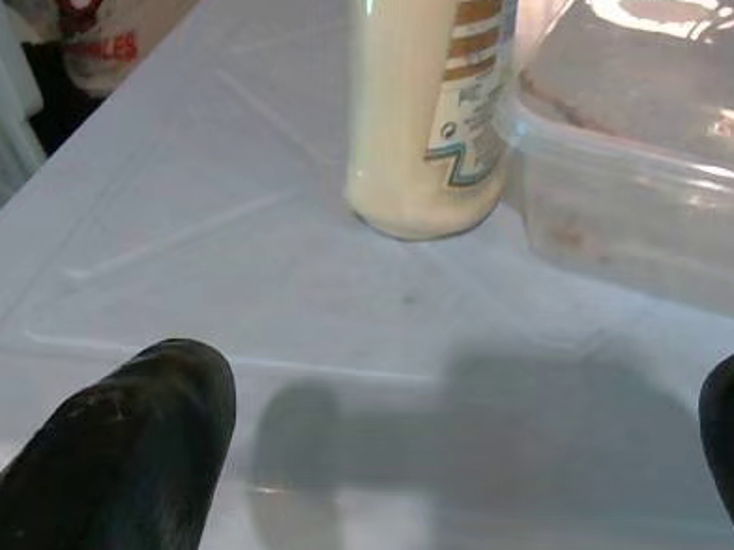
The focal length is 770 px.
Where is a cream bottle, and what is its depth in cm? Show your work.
Location: (427, 86)
Edges: (352, 67), (507, 69)
Size in pixels = √((507 - 352)² + (69 - 67)²) = 155 px
Actual size ≈ 4.3 cm
Depth = focal length × actual size / size in pixels = 770 × 4.3 / 155 = 21.4 cm
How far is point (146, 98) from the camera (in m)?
0.309
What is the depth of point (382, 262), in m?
0.229
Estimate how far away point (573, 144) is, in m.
0.196
